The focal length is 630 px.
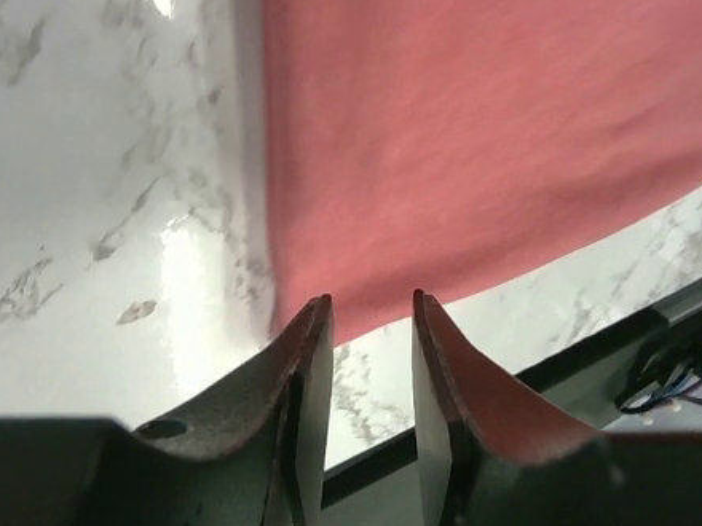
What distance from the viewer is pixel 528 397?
8.6 centimetres

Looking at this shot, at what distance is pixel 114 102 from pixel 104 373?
8.4cm

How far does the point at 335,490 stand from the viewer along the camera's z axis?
1.063 ft

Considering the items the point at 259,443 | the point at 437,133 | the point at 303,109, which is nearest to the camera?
the point at 259,443

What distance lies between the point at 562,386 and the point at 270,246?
11.09 inches

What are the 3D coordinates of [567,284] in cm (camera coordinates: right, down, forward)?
(11.1, 1.1, 31.9)

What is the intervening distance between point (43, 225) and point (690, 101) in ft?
0.79

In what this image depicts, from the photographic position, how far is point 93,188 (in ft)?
0.48

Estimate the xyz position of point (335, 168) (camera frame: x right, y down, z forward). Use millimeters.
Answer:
(-4, -26, 170)

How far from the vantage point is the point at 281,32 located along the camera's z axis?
5.46 inches

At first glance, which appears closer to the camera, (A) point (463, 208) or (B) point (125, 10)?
(B) point (125, 10)

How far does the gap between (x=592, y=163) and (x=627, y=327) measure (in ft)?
0.76

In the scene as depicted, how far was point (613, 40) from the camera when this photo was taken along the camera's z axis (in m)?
0.20

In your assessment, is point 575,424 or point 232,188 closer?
point 575,424

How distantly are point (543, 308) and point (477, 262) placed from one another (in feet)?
0.34

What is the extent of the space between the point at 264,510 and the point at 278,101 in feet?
0.35

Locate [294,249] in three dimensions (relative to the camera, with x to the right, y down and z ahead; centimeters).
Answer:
(-1.6, -0.4, 18.2)

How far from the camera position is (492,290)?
0.28m

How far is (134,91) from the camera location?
0.14 m

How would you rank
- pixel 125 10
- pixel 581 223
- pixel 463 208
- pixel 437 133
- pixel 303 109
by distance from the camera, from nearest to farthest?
pixel 125 10 → pixel 303 109 → pixel 437 133 → pixel 463 208 → pixel 581 223

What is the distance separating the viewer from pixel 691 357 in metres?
0.49

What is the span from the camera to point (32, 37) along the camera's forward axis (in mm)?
119
